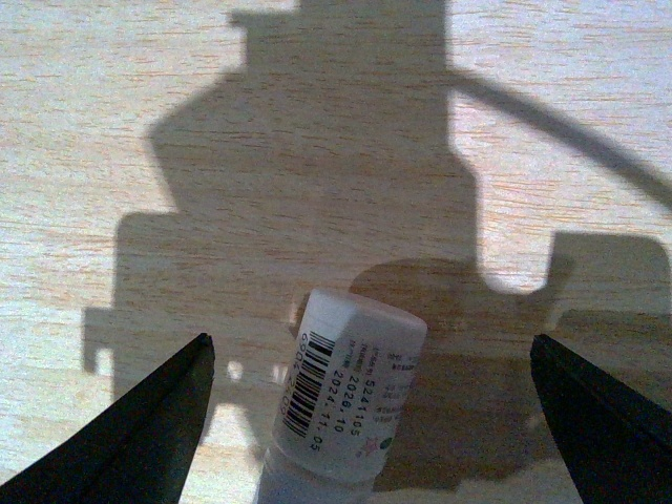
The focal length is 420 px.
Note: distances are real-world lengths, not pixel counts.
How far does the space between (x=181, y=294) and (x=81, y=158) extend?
56 millimetres

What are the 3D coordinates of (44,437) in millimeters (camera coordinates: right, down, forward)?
(-92, 57, 130)

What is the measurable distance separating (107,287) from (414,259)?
0.094m

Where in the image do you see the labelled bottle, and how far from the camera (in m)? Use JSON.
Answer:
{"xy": [345, 389], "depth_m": 0.089}

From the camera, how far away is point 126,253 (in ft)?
0.423

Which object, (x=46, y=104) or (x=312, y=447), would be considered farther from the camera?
(x=46, y=104)

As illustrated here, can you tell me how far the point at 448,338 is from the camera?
0.115 metres

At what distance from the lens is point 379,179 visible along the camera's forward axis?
11.9cm

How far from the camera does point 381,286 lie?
0.118 meters

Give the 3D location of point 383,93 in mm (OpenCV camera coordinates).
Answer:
(14, -47, 120)

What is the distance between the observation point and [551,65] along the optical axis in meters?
0.114

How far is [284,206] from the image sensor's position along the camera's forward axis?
4.83 inches

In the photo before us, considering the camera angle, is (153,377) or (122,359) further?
(122,359)

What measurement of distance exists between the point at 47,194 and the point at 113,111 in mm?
35

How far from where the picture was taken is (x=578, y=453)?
85mm

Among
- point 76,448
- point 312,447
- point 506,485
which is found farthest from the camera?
point 506,485

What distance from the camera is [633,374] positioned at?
4.26 inches

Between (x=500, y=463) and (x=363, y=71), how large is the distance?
0.379 feet
